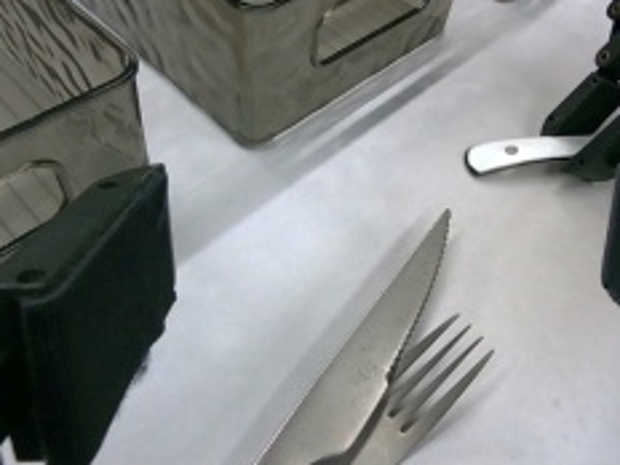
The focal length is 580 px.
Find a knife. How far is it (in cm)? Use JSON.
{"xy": [322, 428], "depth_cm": 18.2}
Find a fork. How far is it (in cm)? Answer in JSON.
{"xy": [404, 423], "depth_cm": 19.1}
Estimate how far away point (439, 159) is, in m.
0.272
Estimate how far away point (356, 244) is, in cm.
23.6
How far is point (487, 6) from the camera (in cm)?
36.2
